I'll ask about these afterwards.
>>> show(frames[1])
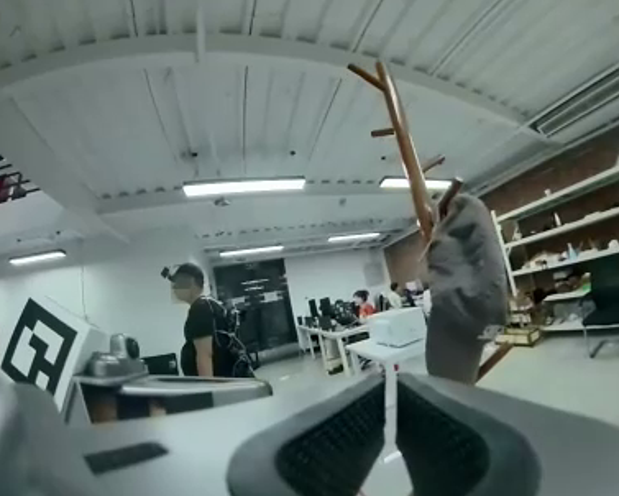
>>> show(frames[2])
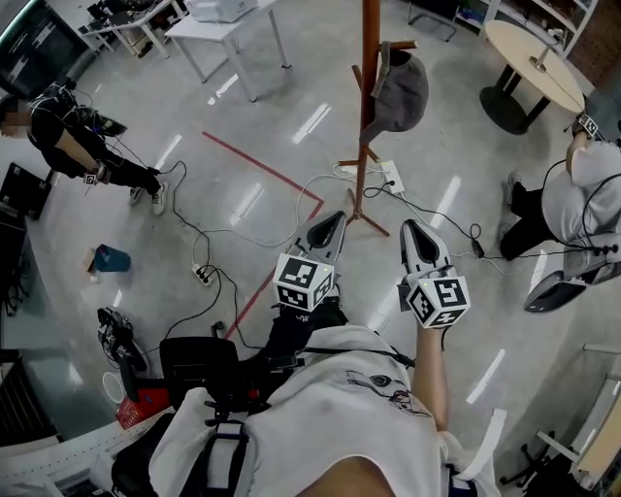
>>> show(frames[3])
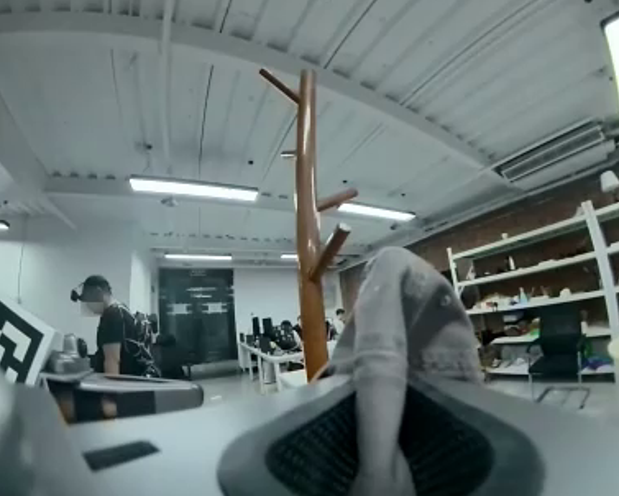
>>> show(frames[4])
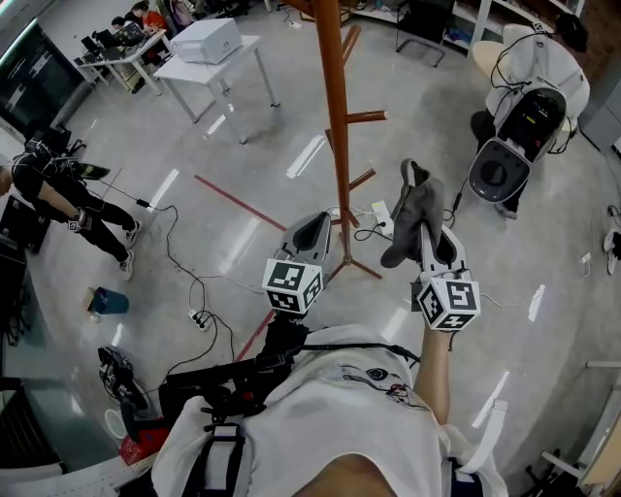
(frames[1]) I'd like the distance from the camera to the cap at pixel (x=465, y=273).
About 0.26 meters.
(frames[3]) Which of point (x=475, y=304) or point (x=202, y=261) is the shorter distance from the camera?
Point (x=475, y=304).
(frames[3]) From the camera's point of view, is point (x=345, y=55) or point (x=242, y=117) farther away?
Point (x=242, y=117).
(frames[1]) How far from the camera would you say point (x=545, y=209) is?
About 2.22 meters.
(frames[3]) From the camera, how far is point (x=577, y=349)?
About 1.24 meters.
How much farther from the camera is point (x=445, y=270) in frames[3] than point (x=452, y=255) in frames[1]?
3.34 meters.
